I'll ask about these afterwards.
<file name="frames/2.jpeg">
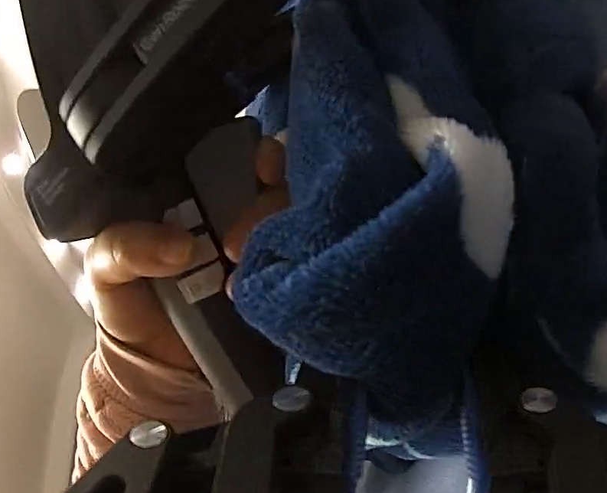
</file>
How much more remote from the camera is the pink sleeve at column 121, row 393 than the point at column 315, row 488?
About 14.0cm.

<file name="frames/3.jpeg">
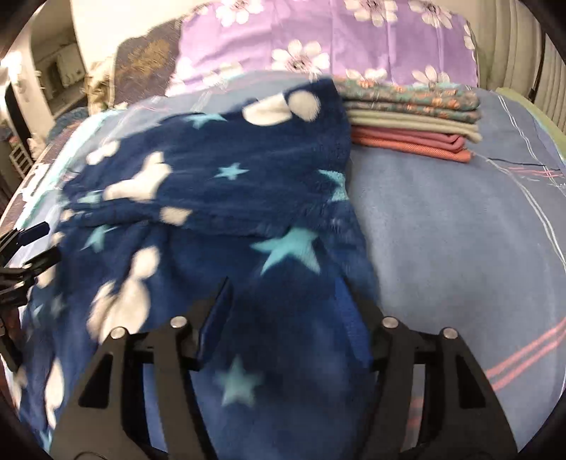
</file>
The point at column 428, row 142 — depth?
About 20.7cm.

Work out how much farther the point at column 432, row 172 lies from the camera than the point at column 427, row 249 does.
About 5.3cm.

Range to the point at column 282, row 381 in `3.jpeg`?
About 8.9cm.

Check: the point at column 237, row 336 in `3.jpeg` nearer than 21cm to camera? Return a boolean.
True

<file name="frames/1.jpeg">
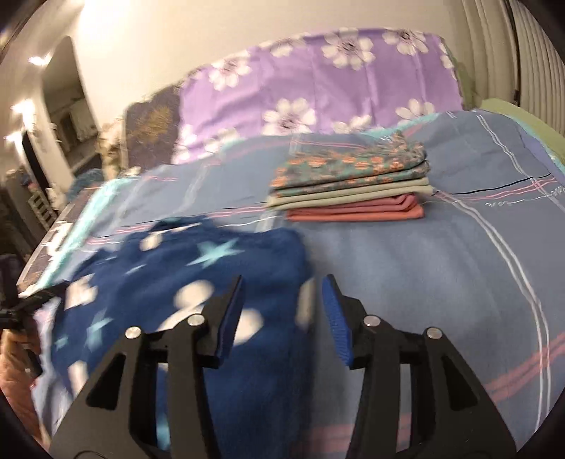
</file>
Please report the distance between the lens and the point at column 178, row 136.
About 100.6cm.

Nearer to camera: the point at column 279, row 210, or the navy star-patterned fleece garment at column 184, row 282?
The navy star-patterned fleece garment at column 184, row 282.

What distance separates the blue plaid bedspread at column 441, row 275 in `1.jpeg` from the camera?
About 18.5cm.

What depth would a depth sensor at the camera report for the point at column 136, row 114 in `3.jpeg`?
About 56.1cm.

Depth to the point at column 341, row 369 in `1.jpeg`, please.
About 15.3cm.

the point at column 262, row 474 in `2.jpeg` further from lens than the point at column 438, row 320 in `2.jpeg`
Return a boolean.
False

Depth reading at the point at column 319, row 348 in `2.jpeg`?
About 8.7cm.

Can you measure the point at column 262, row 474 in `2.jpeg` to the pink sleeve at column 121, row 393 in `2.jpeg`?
About 17.4cm.

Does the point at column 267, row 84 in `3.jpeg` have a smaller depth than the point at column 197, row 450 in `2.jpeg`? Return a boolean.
False

